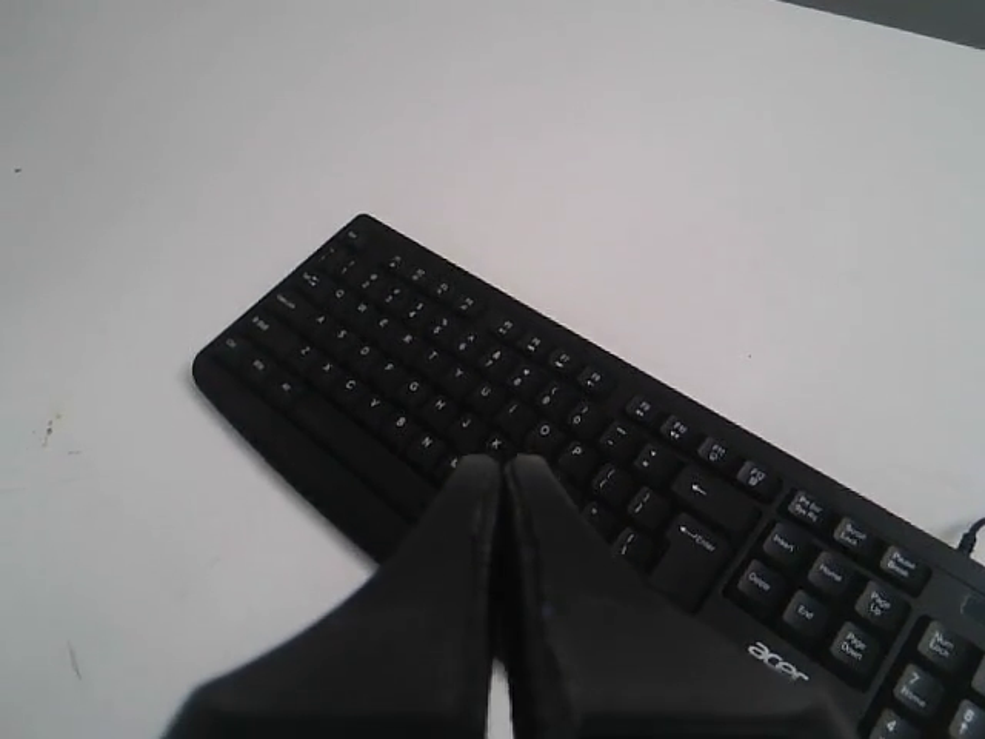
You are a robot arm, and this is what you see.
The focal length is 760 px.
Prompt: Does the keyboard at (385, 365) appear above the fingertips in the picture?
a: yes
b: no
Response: a: yes

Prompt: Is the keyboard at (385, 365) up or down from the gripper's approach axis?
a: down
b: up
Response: a: down

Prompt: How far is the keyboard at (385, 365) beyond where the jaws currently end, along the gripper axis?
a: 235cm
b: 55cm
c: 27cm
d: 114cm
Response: c: 27cm

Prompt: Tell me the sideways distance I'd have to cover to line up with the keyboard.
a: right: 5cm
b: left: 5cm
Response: b: left: 5cm

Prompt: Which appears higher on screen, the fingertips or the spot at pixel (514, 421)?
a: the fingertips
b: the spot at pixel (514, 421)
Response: b: the spot at pixel (514, 421)

